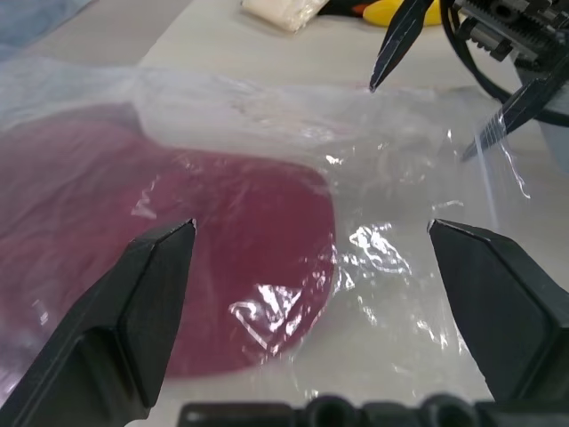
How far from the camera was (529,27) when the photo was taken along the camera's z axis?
0.15 m

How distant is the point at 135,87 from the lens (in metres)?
0.28

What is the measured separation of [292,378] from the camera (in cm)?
15.5

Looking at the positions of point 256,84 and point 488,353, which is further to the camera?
point 256,84

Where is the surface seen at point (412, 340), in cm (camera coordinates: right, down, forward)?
(6.3, 6.2, 17.0)

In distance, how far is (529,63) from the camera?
16.0 cm

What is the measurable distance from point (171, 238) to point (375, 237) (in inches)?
5.73

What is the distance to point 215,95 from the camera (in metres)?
0.28

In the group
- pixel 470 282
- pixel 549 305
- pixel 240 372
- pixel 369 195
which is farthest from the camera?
pixel 369 195

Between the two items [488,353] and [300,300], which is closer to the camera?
[488,353]

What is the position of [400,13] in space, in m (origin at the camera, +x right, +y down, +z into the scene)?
(0.062, -0.107, 0.183)

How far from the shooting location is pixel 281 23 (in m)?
0.38

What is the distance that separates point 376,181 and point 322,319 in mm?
104

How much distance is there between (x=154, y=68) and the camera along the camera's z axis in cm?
30.4

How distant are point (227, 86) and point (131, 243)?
243mm

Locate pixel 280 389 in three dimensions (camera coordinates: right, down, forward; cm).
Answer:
(-0.2, 7.7, 15.2)

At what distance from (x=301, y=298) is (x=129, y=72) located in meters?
0.25

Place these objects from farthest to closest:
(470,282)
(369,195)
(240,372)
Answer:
(369,195) > (240,372) > (470,282)

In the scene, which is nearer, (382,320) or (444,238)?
(444,238)

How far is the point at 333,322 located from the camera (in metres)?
0.17

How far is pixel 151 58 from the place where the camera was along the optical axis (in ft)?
1.04

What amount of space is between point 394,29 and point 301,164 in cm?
9.4

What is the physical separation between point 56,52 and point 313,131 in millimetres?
241
